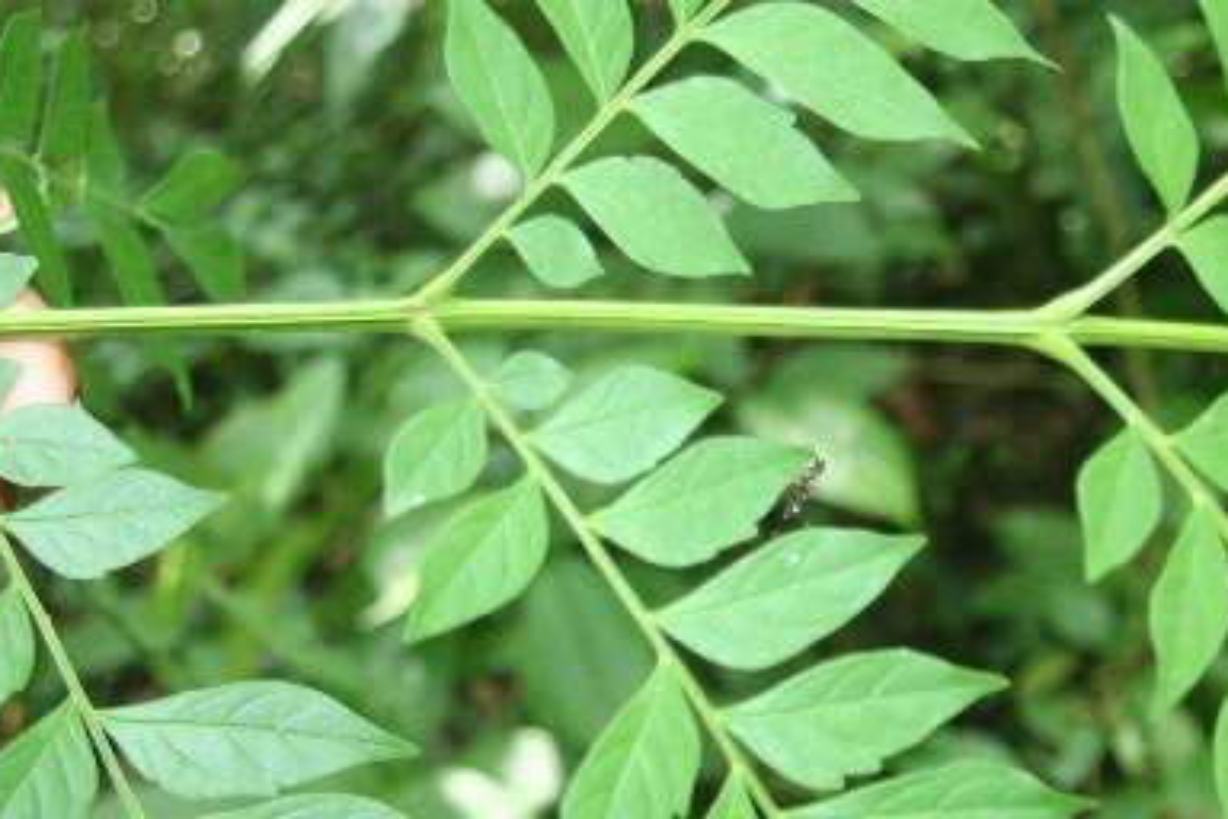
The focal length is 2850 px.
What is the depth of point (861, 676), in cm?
35.5
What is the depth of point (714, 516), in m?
0.36
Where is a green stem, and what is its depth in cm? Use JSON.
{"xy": [1216, 516], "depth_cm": 36.9}
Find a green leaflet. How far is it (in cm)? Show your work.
Pixel: (244, 740)
Endpoints: (110, 737), (410, 743)
Size in pixels = √((410 − 110)² + (743 − 737)²) = 300 px
Physical size ≈ 3.7 cm
Depth = focal length × physical size ÷ size in pixels = 2850 × 3.7 ÷ 300 = 35.1 cm
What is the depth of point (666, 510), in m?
0.36
